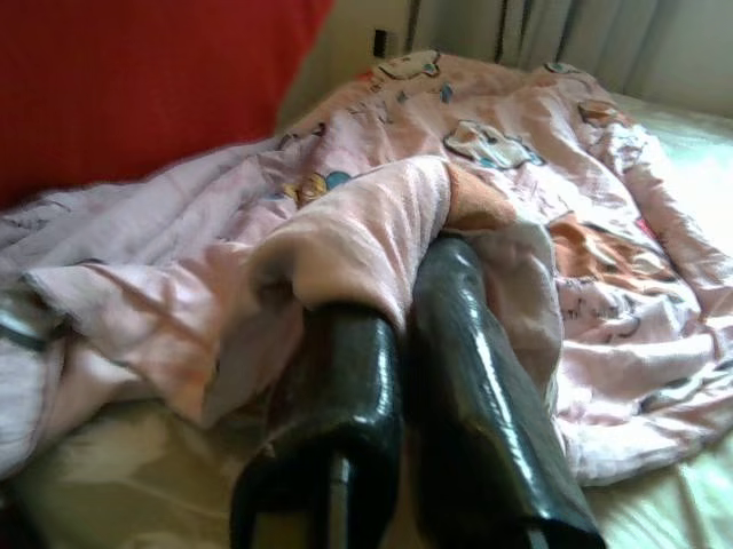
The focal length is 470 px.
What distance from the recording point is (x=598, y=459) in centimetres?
40.0

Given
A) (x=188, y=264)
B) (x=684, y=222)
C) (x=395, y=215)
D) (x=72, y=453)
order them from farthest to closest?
(x=684, y=222), (x=188, y=264), (x=72, y=453), (x=395, y=215)

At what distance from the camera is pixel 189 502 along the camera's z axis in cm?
36.2

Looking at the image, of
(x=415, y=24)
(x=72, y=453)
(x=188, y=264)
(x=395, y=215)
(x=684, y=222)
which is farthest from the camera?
(x=415, y=24)

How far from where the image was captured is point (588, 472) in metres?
0.40

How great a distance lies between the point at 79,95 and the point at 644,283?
0.68 meters

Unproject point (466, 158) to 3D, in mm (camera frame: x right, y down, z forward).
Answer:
(194, -206, 836)

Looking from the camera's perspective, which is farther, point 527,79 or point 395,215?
point 527,79

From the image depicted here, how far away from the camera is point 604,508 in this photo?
0.39m

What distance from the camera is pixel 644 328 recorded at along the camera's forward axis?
1.655 feet

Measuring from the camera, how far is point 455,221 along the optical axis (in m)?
0.10

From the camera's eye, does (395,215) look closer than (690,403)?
Yes

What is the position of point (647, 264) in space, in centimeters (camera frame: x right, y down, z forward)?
(41.1, -0.8, 64.6)

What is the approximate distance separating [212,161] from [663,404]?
0.62 m

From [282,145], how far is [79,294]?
47.0cm

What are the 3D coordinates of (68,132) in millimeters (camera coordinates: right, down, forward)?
(-301, -143, 469)

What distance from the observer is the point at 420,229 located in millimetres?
86

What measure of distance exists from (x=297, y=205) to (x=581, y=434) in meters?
0.45

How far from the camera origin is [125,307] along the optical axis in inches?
15.69

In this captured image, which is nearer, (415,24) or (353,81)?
(353,81)

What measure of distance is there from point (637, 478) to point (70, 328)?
0.52m

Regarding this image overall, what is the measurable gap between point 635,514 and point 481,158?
0.61 metres

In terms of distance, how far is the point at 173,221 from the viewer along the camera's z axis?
1.785 feet
